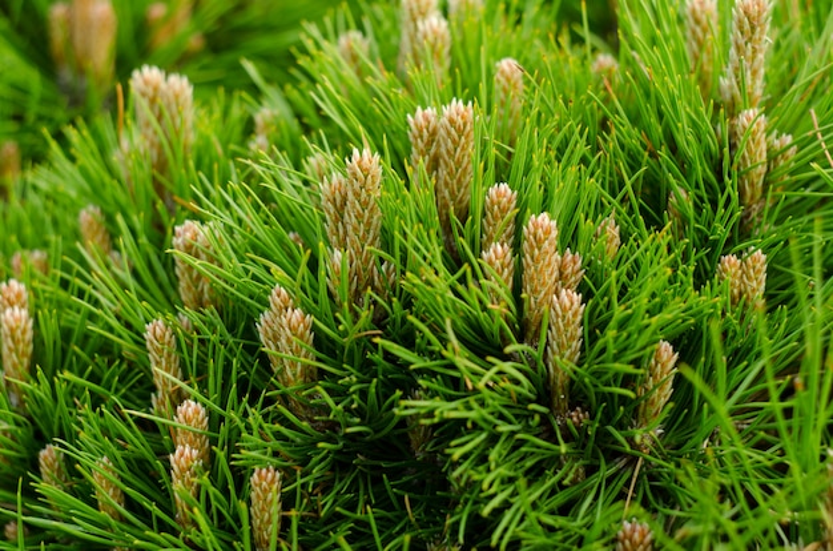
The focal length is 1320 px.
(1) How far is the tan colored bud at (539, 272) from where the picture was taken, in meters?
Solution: 0.395 meters
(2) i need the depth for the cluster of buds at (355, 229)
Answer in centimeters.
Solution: 41.8 centimeters
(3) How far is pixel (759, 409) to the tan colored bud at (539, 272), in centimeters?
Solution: 9.3 centimeters
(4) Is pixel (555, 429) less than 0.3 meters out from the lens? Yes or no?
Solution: no
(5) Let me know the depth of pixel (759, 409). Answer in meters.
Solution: 0.429 meters
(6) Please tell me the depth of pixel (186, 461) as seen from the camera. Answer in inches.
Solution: 16.2 inches
